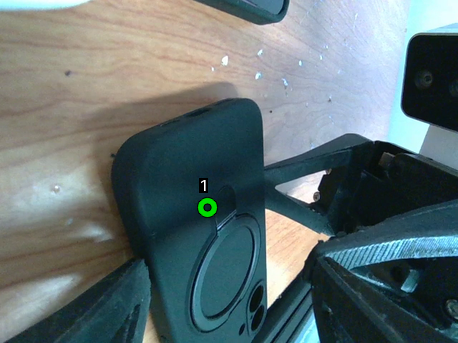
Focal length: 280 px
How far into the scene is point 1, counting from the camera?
10.8 cm
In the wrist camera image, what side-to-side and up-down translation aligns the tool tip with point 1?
left: 0.9 cm, then up: 1.4 cm
